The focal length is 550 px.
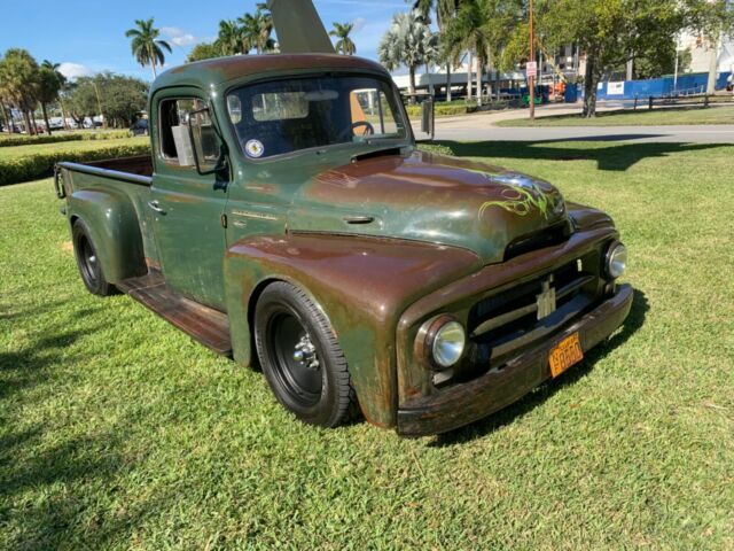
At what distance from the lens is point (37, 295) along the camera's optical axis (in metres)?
5.19

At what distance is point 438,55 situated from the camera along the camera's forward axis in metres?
46.1

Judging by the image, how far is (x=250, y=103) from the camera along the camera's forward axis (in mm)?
3150

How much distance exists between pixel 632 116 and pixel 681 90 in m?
19.7

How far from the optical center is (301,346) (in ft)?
8.80

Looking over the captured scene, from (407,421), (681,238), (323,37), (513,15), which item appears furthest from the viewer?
(513,15)

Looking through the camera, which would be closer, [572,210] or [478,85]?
[572,210]

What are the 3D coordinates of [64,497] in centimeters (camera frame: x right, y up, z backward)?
(-135, -99, -245)

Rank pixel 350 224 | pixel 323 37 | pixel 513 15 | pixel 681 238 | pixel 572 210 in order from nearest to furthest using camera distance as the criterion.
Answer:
pixel 350 224
pixel 572 210
pixel 681 238
pixel 323 37
pixel 513 15

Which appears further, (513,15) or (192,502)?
(513,15)

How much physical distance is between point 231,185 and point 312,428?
1441mm

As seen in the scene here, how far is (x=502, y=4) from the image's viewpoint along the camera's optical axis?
2761cm

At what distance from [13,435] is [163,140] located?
6.56ft

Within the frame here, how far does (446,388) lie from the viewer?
2.33 metres

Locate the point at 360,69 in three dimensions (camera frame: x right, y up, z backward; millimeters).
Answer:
(-42, 1363, -3641)

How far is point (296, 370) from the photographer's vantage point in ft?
9.65

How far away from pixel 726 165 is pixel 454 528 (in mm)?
9898

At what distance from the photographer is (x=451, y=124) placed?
28.5 meters

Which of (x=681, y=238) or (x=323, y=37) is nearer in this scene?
(x=681, y=238)

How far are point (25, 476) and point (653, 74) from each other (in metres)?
62.6

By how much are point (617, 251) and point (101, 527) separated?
287cm

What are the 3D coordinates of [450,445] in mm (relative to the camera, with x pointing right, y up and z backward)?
(407, -833, -2689)

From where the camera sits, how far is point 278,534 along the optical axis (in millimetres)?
2229
